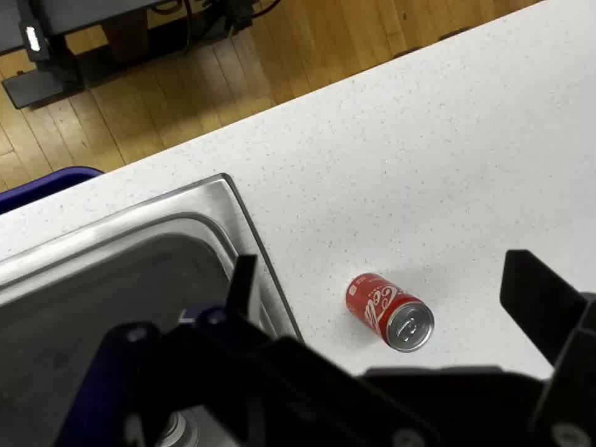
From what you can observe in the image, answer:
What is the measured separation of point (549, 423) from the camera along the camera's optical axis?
7.2cm

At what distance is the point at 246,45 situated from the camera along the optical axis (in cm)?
132.1

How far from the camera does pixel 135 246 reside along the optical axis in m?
0.469

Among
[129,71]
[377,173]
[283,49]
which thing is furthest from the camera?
[283,49]

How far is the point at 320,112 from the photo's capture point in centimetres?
49.6

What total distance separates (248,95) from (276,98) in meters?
0.087

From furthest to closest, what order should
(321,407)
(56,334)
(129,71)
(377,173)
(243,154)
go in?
1. (129,71)
2. (56,334)
3. (377,173)
4. (243,154)
5. (321,407)

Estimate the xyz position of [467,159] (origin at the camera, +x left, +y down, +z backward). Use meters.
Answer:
(-0.209, -0.080, -0.561)

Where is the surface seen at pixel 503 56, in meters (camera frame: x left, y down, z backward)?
(-0.250, -0.204, -0.551)

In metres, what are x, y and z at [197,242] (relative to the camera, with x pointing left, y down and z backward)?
(0.108, 0.020, -0.486)

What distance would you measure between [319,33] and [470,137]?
96.9 cm

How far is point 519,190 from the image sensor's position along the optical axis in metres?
0.592

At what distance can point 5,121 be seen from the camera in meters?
1.167

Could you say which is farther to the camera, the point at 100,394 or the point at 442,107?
the point at 442,107

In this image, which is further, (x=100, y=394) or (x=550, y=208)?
(x=550, y=208)

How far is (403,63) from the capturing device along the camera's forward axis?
1.686 feet

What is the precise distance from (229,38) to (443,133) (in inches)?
37.13

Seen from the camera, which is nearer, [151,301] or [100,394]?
[100,394]

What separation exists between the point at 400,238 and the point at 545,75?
11.01 inches

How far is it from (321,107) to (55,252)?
12.22 inches

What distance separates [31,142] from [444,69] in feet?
3.608

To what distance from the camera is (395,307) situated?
0.452 m

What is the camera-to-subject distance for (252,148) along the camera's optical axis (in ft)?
1.581
